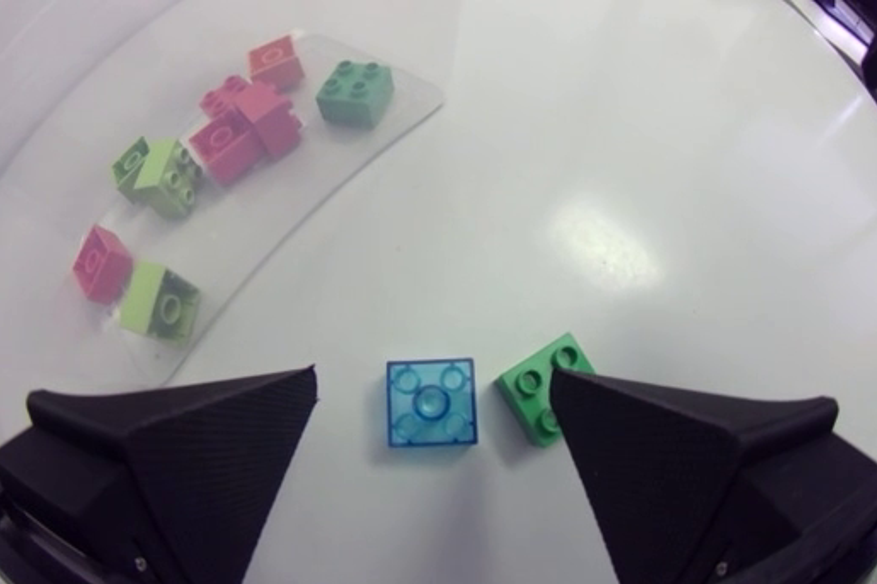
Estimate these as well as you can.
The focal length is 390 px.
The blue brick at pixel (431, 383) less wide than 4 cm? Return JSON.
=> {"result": true}
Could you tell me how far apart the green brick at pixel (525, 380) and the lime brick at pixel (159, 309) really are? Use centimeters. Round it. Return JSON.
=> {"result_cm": 15}
